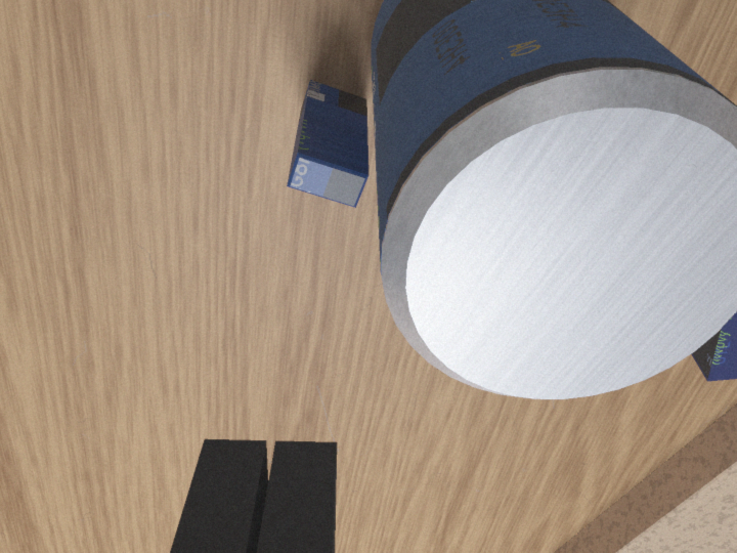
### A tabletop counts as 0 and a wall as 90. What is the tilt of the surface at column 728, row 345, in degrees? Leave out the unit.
0

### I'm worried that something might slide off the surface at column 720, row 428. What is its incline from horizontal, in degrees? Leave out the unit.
90

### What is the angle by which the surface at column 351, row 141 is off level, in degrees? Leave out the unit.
90

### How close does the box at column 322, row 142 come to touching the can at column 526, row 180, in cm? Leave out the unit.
0.5

